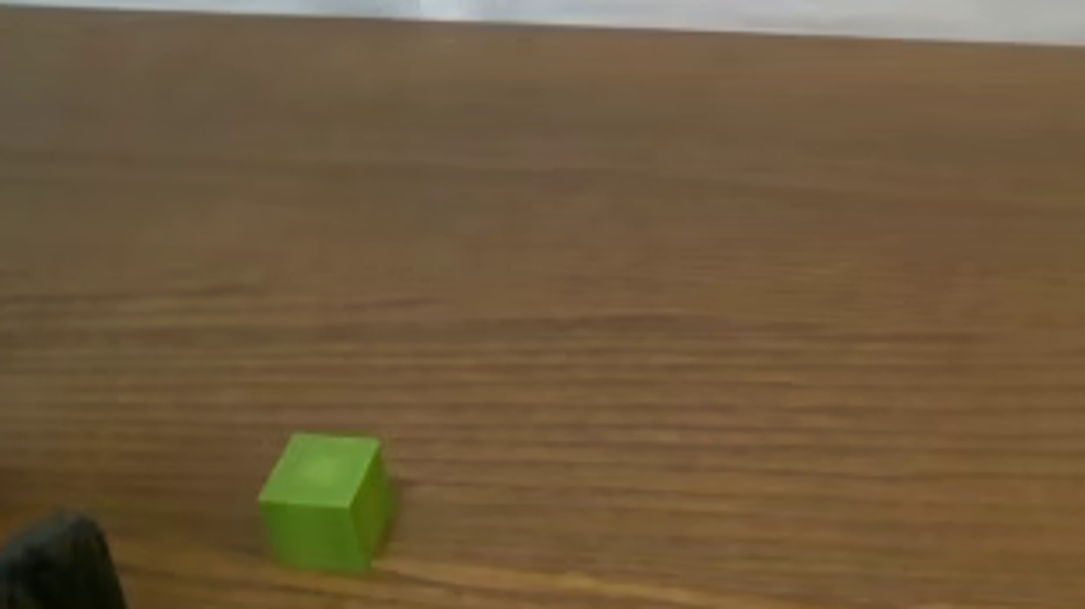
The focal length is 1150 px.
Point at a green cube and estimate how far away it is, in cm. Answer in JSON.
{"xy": [323, 498], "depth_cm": 30.4}
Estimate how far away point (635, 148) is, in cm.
52.9
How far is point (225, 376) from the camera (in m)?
0.395
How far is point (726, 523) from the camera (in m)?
0.335
